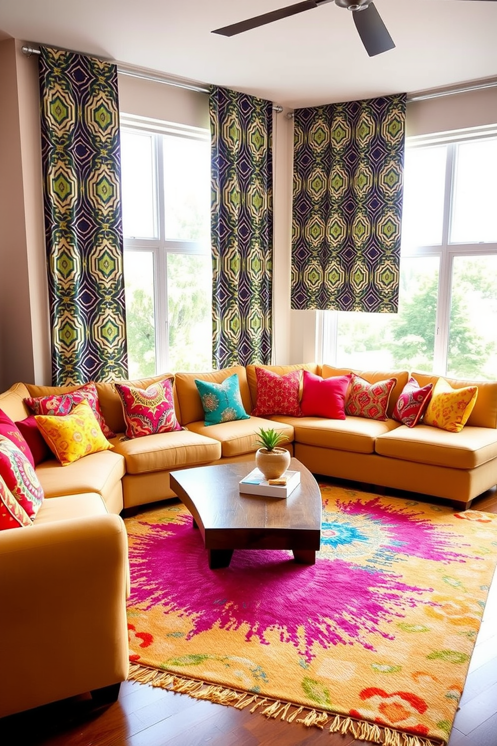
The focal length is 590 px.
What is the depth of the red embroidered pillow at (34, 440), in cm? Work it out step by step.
Endpoints: (24, 419), (43, 461)
Real size ~ 27.0 cm
Apparent size = sqrt((43 - 24)**2 + (461 - 419)**2) = 46 px
Depth = focal length * real size / apparent size = 590 * 27.0 / 46 = 346.3 cm
